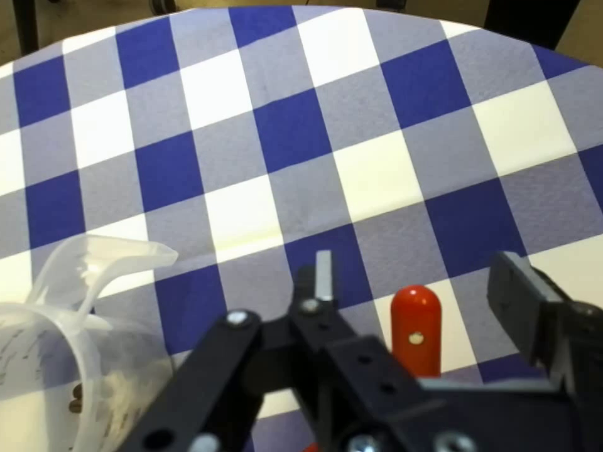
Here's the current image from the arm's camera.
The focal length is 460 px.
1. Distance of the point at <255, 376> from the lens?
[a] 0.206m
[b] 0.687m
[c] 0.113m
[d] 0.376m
[c]
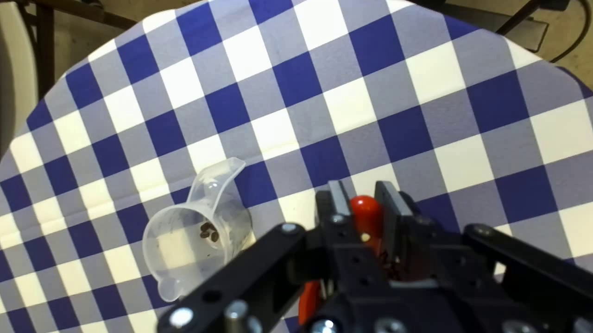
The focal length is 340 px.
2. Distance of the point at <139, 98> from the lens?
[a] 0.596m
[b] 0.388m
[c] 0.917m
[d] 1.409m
[b]
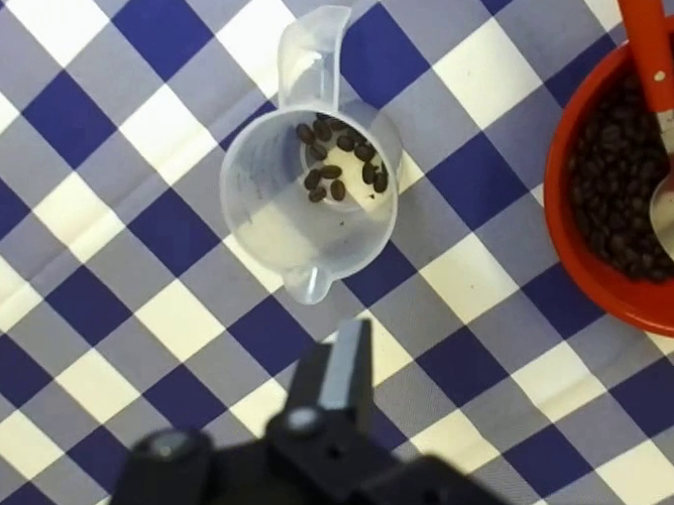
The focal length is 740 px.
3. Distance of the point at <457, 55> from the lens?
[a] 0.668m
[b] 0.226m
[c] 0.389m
[c]
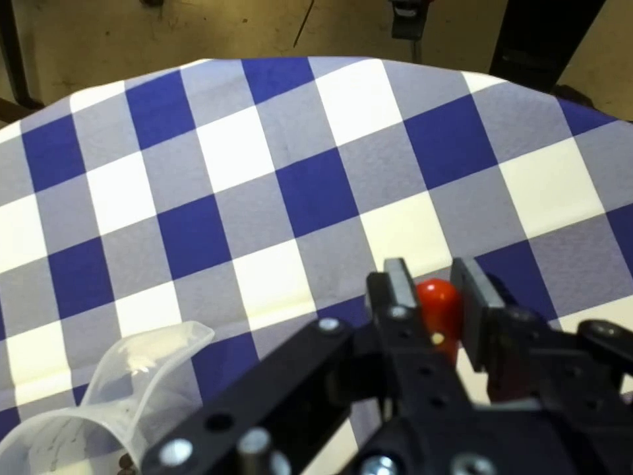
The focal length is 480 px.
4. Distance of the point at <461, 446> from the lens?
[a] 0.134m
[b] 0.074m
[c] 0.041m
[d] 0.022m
[b]
